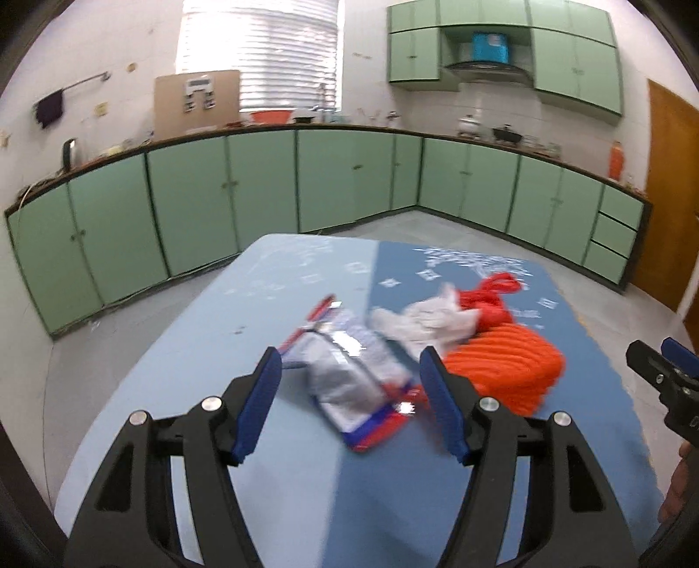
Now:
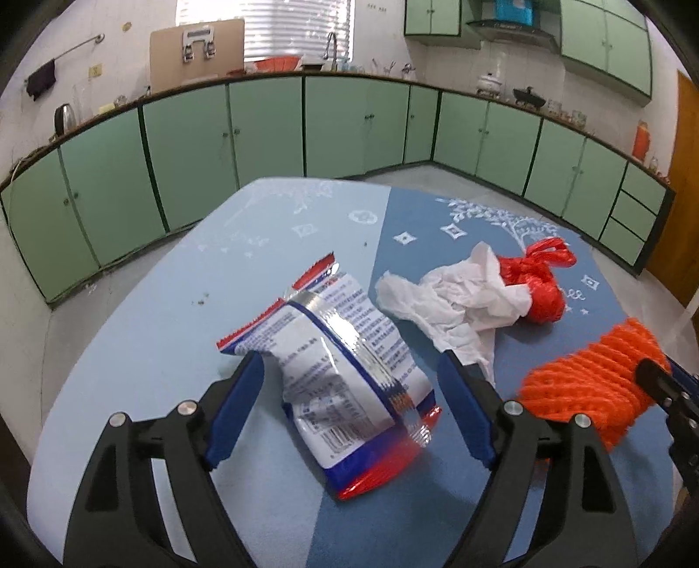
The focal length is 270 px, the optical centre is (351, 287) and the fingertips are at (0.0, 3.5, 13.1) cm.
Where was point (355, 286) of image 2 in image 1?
[353, 317]
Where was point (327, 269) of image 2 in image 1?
[331, 306]
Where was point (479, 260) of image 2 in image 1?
[443, 295]
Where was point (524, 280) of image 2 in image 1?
[477, 306]
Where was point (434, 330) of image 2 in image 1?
[411, 345]
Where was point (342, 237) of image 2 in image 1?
[341, 283]
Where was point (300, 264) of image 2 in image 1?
[310, 303]
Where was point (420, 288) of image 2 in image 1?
[400, 317]
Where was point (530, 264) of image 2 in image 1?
[482, 294]
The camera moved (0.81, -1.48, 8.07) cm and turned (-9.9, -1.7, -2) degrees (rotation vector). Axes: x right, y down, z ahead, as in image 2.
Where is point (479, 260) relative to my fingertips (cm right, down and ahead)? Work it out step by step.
Match in image 1: (443, 295)
Lens distortion: too large to triangulate
Depth by eye ≈ 19.9 cm
Right of the camera ≈ 10.3 cm
Down from the camera ≈ -2.1 cm
From the fingertips = (right, down, depth) - fingertips = (10.3, -2.1, 19.9) - (0.0, 3.5, 13.1) = (10.3, -5.6, 6.8) cm
Between the fingers? no
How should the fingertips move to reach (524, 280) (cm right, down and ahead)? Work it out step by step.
Match in image 1: (477, 306)
Lens distortion: too large to triangulate
Depth by eye ≈ 17.0 cm
Right of the camera ≈ 12.8 cm
Down from the camera ≈ -0.5 cm
From the fingertips = (right, down, depth) - fingertips = (12.8, -0.5, 17.0) - (0.0, 3.5, 13.1) = (12.8, -4.0, 3.9) cm
Between the fingers? no
